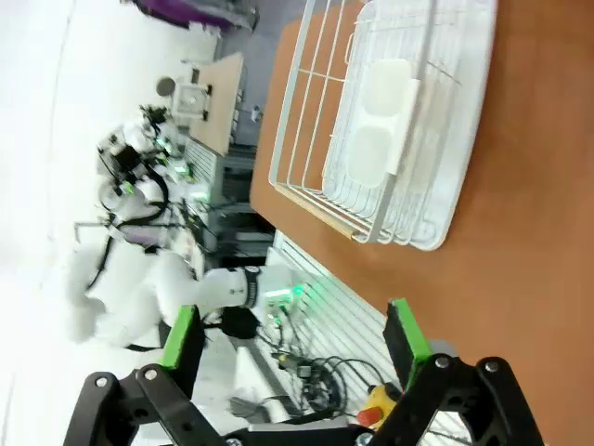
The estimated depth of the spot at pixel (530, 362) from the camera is 12.9 in.
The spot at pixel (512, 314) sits 14.2 in from the camera.
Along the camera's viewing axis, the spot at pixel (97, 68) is 160.7 in out.
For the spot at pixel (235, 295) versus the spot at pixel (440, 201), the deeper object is the spot at pixel (235, 295).
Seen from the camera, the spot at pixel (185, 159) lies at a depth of 102.0 in.
